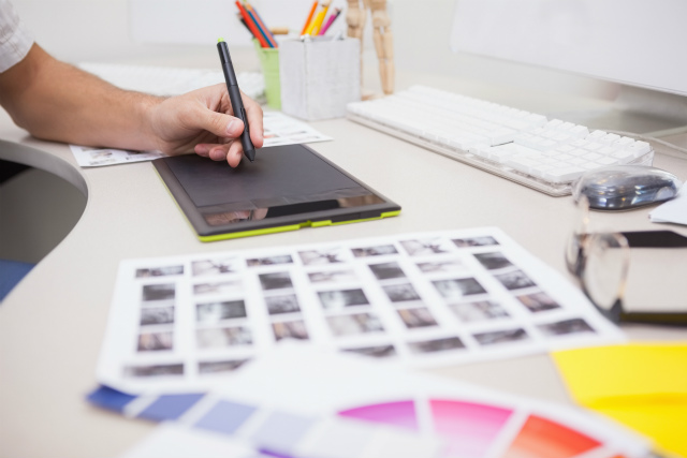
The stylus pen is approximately 11 millimetres in width.
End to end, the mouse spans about 98 millimetres.
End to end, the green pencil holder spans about 95 millimetres.
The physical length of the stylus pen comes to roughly 132 millimetres.
